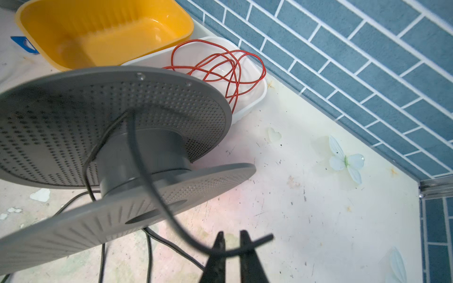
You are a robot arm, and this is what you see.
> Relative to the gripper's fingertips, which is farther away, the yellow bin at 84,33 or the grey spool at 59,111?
yellow bin
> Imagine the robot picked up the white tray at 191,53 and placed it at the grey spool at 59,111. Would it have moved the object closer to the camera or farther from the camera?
closer
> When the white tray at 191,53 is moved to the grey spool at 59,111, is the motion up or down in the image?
down
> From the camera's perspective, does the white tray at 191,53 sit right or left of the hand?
left
